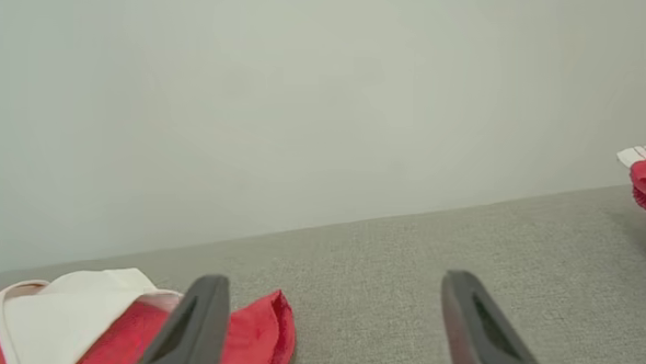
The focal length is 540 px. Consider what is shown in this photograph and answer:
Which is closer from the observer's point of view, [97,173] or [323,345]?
[323,345]

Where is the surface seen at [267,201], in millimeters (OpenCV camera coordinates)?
(-64, 22, 628)

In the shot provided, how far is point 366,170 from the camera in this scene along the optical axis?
0.610 meters

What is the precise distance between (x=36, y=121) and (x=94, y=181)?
0.085 metres

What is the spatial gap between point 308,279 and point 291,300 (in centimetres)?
3.1

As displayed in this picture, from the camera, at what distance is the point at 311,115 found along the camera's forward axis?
597mm

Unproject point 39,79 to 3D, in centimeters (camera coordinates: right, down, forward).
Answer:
(-29.9, -10.6, 60.6)

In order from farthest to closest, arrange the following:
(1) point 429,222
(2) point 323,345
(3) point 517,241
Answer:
(1) point 429,222 → (3) point 517,241 → (2) point 323,345

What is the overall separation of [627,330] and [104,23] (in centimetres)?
55.1

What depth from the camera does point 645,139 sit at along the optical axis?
0.576 metres

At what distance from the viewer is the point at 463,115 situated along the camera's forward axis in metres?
0.585

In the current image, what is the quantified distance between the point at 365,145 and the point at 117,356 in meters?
0.400

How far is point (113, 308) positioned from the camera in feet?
0.869

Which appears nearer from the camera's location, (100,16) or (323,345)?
(323,345)

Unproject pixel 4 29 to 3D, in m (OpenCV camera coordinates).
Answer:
(-0.325, -0.154, 0.594)

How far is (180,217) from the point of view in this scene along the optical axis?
641 mm

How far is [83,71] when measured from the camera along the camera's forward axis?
60.1cm

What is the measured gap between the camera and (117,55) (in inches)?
23.38

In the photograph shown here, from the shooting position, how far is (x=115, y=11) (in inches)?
22.89

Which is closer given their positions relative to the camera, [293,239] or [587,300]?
[587,300]

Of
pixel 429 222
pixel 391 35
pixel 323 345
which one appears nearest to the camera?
pixel 323 345

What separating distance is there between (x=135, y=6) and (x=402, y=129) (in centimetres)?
29.6

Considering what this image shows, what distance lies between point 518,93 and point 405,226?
234 mm
